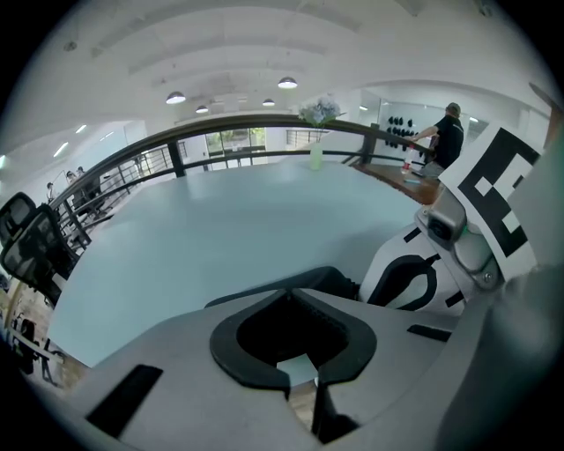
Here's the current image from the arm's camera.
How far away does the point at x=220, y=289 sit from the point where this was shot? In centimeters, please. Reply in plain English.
The estimated depth of the point at x=220, y=289 from the camera is 16.2 centimeters.
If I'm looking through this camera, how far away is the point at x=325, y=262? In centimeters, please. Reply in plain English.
The depth of the point at x=325, y=262 is 20.0 centimeters.
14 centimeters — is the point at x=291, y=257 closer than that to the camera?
no
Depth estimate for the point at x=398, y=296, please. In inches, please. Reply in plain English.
In camera coordinates, the point at x=398, y=296 has a depth of 3.9 inches.
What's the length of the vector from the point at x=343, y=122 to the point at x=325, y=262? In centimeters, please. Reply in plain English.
The point at x=343, y=122 and the point at x=325, y=262 are 98.5 centimeters apart.
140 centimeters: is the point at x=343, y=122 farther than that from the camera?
no
